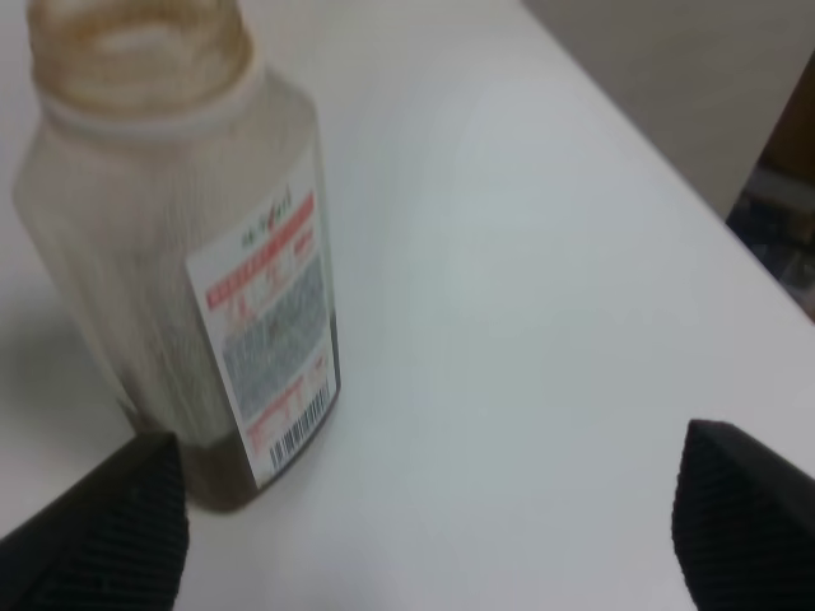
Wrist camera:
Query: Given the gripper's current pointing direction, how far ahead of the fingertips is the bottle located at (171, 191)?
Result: 39 mm from the fingertips.
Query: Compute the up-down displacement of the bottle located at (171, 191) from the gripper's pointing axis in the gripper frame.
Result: 39 mm up.
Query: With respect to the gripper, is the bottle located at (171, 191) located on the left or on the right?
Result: Left, that's it.
